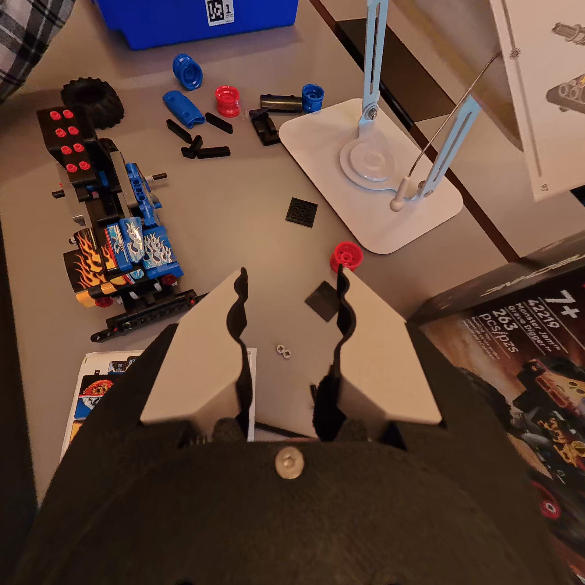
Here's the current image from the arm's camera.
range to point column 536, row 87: 0.113 m
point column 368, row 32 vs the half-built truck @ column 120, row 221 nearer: the half-built truck @ column 120, row 221
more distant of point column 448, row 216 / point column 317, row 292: point column 448, row 216
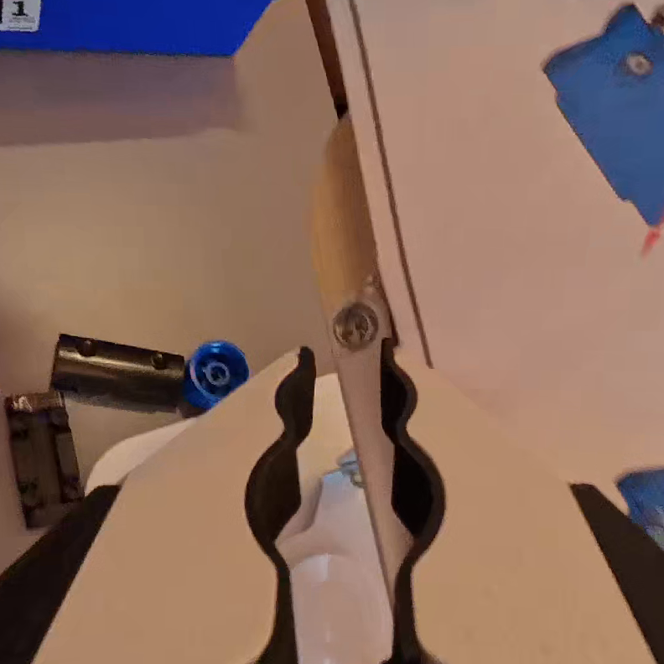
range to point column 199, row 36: 0.383 m
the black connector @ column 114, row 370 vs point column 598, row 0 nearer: point column 598, row 0
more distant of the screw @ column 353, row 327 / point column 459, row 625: the screw @ column 353, row 327
